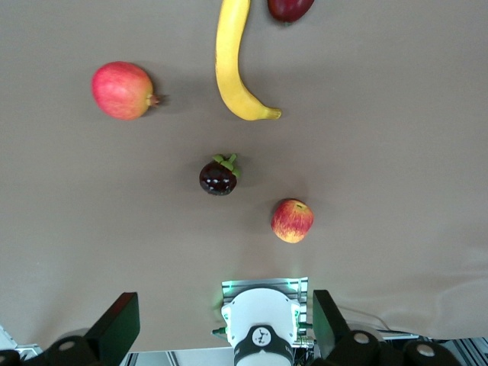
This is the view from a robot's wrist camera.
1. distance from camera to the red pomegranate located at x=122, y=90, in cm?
38.1 cm
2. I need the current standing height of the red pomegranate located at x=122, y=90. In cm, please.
6.9 cm
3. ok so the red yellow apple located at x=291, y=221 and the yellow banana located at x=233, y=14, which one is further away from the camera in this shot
the red yellow apple
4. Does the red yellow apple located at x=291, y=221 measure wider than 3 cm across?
yep
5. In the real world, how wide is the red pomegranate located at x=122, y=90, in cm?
7.8 cm
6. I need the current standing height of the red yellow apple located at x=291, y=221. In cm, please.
6.1 cm
